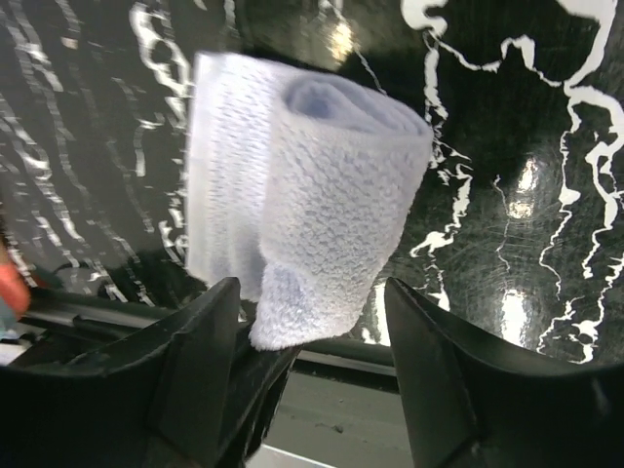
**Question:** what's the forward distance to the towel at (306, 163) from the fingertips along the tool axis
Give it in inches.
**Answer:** approximately 1.1 inches

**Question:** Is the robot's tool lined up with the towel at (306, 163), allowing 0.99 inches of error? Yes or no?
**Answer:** no

